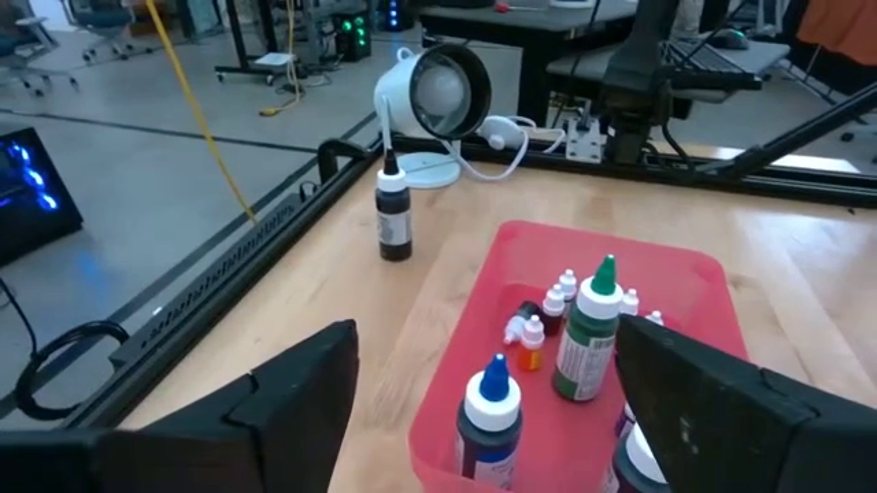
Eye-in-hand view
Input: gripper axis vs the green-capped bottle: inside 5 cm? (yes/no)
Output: no
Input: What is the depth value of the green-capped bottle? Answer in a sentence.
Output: The range from the camera to the green-capped bottle is 28.0 cm.
